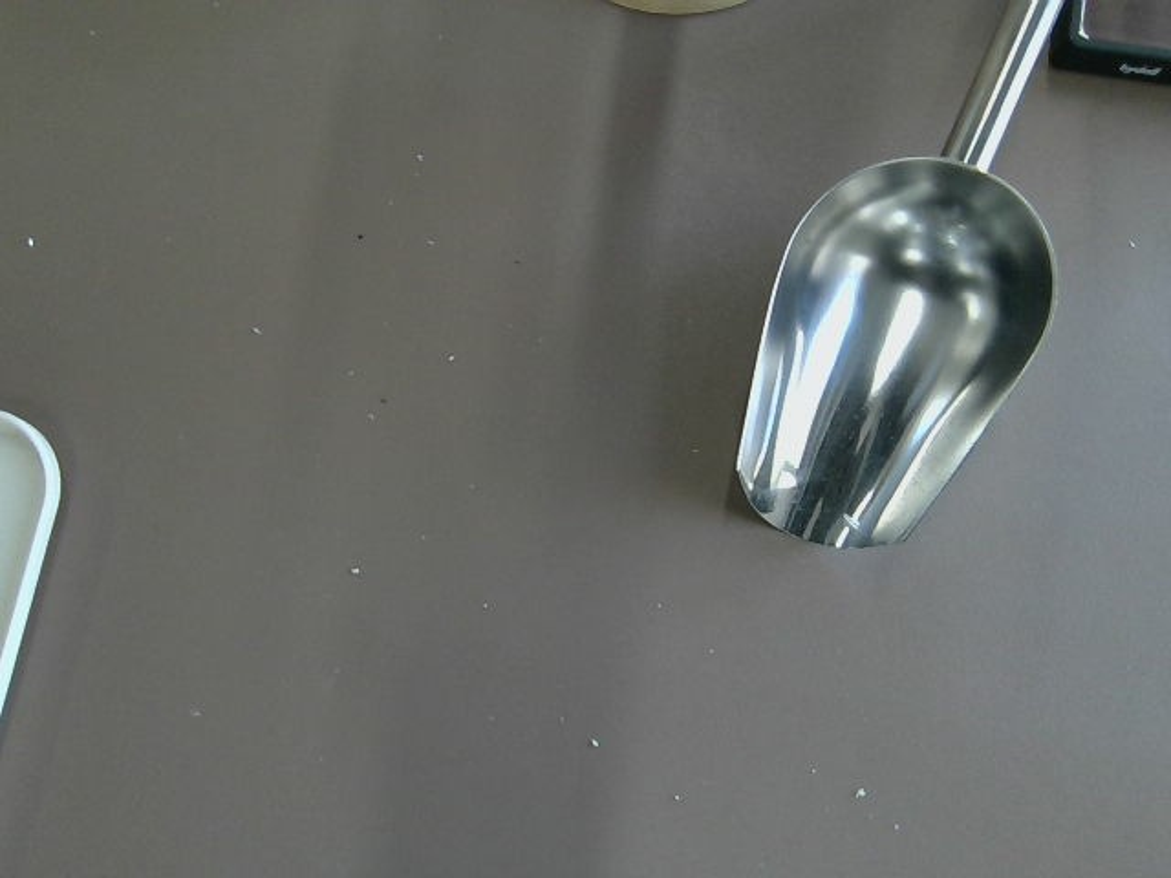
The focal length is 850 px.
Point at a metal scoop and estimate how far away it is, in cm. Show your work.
Position in the image: (897, 357)
Opposite edges: (809, 209), (1046, 328)
Apparent span = √((1046 - 809)² + (328 - 209)²) = 265 px
Physical span ≈ 9.4 cm
Depth = focal length · physical span / apparent span = 850 · 9.4 / 265 = 30.2 cm
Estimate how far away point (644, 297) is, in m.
0.354
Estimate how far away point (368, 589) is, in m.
0.344
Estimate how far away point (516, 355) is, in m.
0.354
